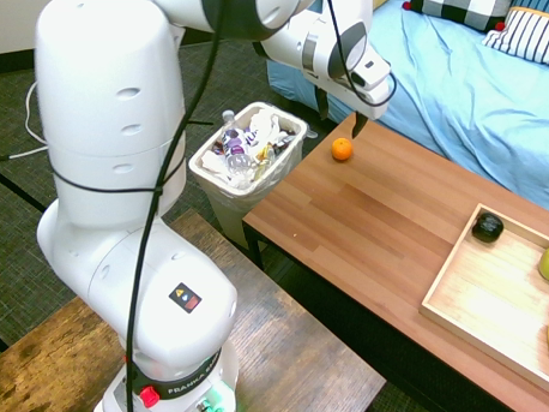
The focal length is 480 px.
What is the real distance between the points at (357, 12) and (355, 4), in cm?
1.5
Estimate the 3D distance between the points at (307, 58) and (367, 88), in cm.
15.0
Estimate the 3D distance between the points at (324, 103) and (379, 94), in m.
0.178
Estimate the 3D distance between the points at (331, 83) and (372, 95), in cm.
11.5
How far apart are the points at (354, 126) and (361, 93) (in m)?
0.108
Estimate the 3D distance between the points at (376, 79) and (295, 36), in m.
0.188
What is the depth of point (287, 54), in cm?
80.5
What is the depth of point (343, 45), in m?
0.769
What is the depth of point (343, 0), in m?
0.790
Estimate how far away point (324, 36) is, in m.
0.770
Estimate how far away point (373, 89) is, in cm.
89.8
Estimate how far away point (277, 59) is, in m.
0.829
